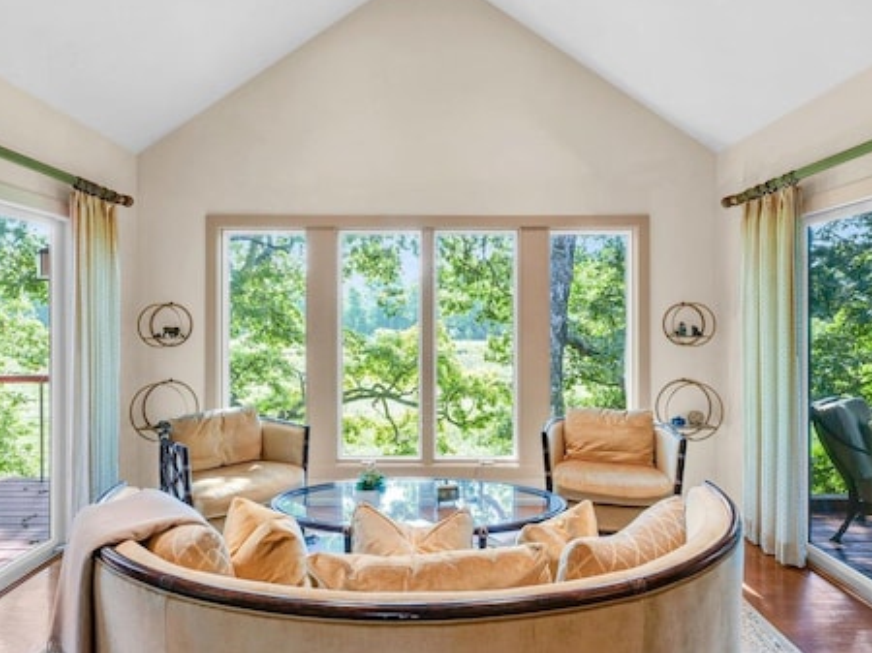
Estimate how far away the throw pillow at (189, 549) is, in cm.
170.3
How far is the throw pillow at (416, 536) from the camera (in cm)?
194.6
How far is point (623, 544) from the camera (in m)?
1.747
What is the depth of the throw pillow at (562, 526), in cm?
199.5
